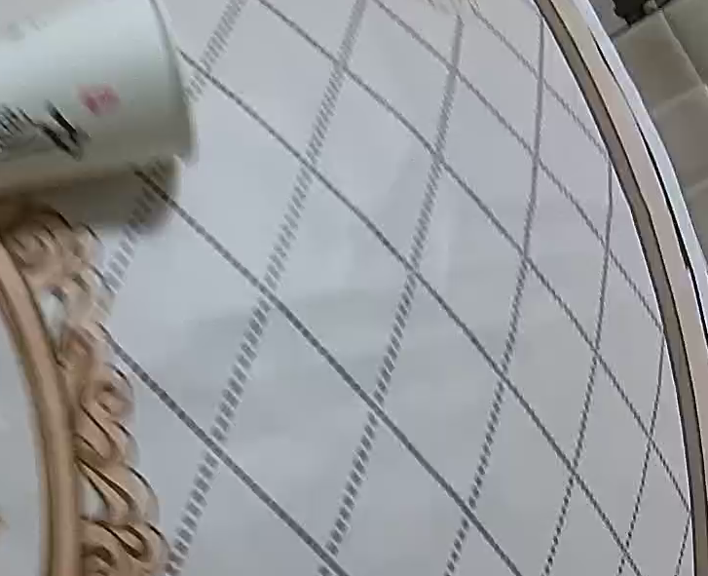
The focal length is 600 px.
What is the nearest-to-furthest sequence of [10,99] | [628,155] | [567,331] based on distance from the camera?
[10,99], [567,331], [628,155]

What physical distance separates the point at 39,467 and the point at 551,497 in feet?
0.73

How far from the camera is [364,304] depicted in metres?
0.25

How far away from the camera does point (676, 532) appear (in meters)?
0.30

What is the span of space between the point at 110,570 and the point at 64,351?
0.08 metres

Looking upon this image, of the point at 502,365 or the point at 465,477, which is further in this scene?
the point at 502,365

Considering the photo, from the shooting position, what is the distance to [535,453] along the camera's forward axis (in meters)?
0.26

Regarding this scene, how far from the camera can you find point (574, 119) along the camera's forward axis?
340mm

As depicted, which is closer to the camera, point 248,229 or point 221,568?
point 221,568

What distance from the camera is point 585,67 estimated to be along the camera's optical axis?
1.196ft

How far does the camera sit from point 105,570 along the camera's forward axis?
17.9cm

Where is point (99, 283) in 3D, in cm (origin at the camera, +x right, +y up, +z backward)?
(-9.2, 0.4, -20.7)

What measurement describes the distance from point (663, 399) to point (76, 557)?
312 mm

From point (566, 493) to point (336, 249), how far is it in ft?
0.52

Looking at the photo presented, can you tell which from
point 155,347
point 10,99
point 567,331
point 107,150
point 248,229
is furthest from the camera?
point 567,331

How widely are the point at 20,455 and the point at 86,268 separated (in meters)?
0.07

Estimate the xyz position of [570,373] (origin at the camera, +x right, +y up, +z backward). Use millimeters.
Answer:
(109, -37, -284)

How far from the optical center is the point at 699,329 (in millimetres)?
342

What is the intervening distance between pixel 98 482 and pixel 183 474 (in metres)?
0.03

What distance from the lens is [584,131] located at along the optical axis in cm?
34.1

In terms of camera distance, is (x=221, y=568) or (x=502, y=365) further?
(x=502, y=365)

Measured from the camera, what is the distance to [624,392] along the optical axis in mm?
299

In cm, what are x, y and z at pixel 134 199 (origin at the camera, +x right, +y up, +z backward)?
(-8.2, 3.6, -22.1)
